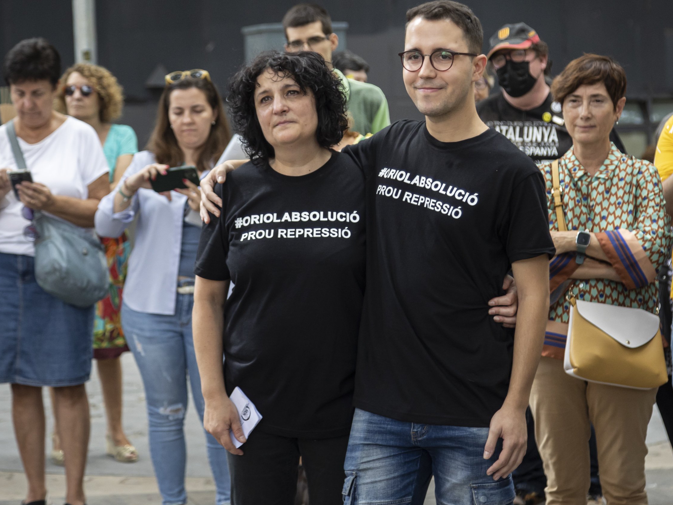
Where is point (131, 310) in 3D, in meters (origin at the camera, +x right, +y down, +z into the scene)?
(-0.99, 0.28, 4.60)

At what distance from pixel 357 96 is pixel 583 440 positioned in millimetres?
1964

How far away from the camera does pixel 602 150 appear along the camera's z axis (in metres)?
3.70

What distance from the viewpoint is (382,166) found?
2.87m

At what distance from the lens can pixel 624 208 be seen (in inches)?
142

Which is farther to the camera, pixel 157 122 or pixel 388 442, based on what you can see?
pixel 157 122

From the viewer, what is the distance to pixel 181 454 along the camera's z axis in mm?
4577

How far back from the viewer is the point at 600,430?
3.56 m

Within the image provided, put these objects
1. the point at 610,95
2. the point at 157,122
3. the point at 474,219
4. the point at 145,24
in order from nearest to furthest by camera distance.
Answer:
the point at 474,219 < the point at 610,95 < the point at 157,122 < the point at 145,24

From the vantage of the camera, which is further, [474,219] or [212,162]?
[212,162]

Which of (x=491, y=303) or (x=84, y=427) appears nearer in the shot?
(x=491, y=303)

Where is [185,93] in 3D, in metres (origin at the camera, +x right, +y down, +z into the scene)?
(-0.74, -0.78, 4.64)

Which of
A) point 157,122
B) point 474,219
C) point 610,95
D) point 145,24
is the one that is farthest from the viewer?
point 145,24

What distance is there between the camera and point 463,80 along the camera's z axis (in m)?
2.69

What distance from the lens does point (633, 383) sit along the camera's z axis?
3.43 meters

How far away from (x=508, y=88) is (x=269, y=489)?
289 cm

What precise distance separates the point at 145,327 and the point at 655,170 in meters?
2.44

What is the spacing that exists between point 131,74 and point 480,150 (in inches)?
409

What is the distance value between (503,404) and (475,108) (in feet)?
2.90

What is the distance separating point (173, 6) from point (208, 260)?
10.1 meters

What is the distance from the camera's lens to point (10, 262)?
4.77 meters

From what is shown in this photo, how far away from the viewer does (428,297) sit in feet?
8.78

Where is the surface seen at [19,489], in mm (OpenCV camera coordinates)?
(-1820, 1358, 5474)
